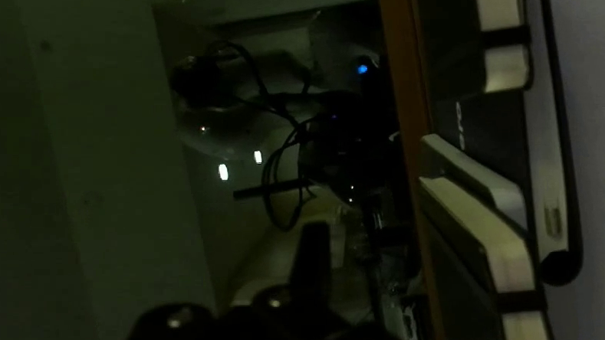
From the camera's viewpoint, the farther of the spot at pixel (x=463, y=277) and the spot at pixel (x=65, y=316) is the spot at pixel (x=65, y=316).
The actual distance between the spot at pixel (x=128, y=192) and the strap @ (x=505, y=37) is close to 4.3 metres.
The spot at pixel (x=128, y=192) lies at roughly 4.2 metres from the camera.
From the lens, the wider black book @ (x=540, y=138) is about 0.2 metres away.
